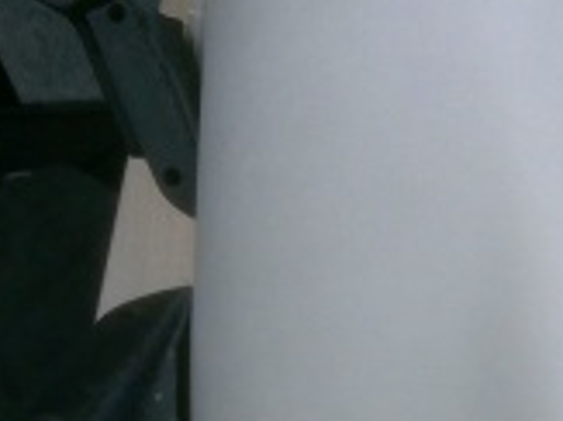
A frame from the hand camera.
Operator: What's nearer the camera in this picture, the white container seen at [502, 319] or point [364, 1]?
A: point [364, 1]
B: the white container seen at [502, 319]
Robot: B: the white container seen at [502, 319]
Operator: camera to point [108, 32] distance pls
A: 12.8 cm
B: 18.1 cm
C: 25.5 cm
Robot: A: 12.8 cm
Operator: In this picture, how far from the camera is point [488, 32]?
A: 2.2 cm
B: 1.2 cm
C: 4.0 cm
D: 7.1 cm
Robot: D: 7.1 cm
Operator: Depth reading at point [274, 60]?
A: 8.3 cm
B: 1.9 cm
C: 4.0 cm
Robot: A: 8.3 cm
